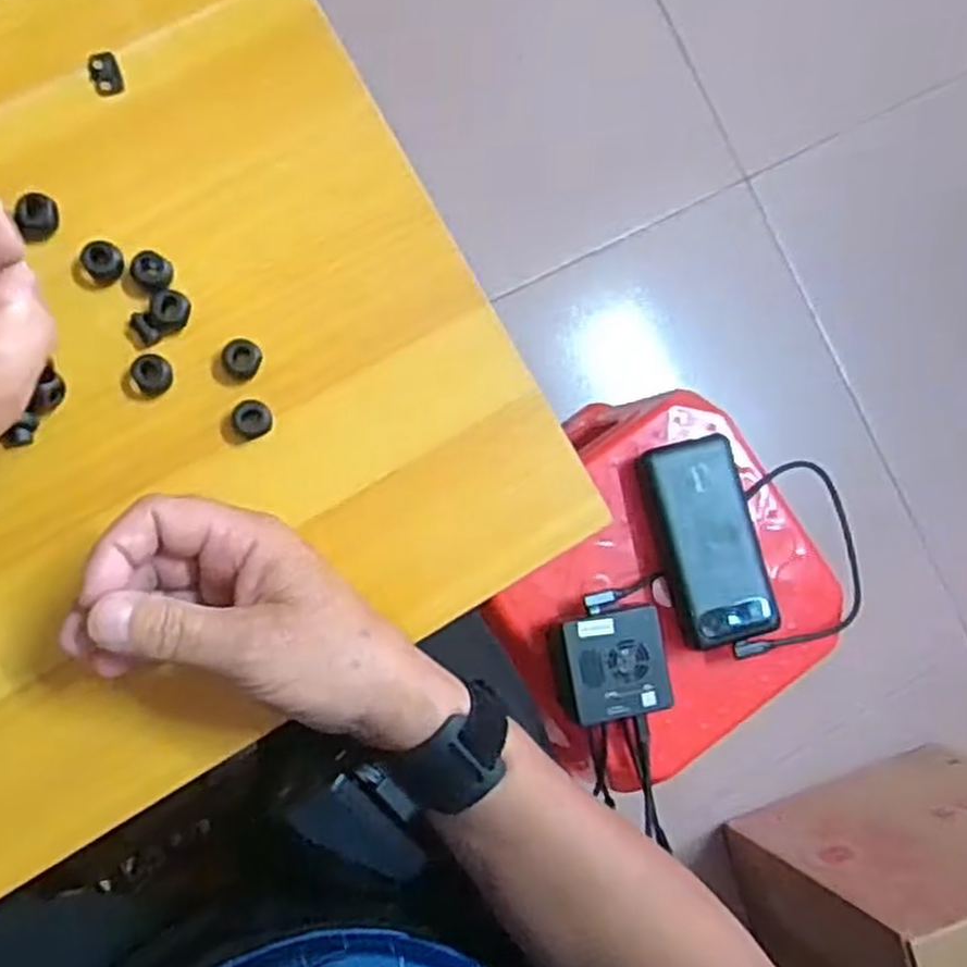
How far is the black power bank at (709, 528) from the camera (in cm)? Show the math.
Edges: (679, 443), (734, 644)
Real span ≈ 16.0 cm
Apparent span = sqrt((734 - 679)^2 + (644 - 443)^2) = 208 px
Focal length ≈ 860 px
Distance from the camera = focal length * real span / apparent span = 860 * 16.0 / 208 = 66.2 cm
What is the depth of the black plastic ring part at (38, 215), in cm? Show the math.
Edges: (35, 191), (35, 244)
Real span ≈ 2.3 cm
Apparent span = 244 - 191 = 53 px
Distance from the camera = focal length * real span / apparent span = 860 * 2.3 / 53 = 37.3 cm
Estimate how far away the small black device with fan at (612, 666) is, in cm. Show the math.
Edges: (556, 677), (666, 656)
Real span ≈ 8.3 cm
Apparent span = sqrt((666 - 556)^2 + (677 - 656)^2) = 112 px
Distance from the camera = focal length * real span / apparent span = 860 * 8.3 / 112 = 63.7 cm
